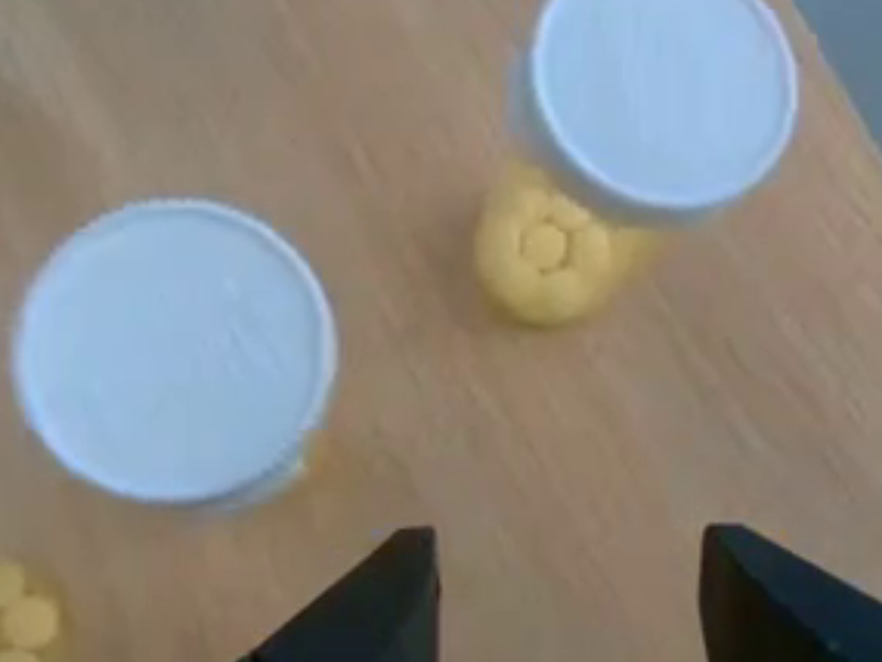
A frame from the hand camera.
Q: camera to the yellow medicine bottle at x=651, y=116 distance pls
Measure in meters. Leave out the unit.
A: 0.093
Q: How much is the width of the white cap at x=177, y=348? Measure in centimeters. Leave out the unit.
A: 2.6
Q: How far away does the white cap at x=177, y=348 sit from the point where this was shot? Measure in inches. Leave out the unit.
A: 3.3
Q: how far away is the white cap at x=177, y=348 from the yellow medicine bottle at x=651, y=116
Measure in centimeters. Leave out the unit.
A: 4.8
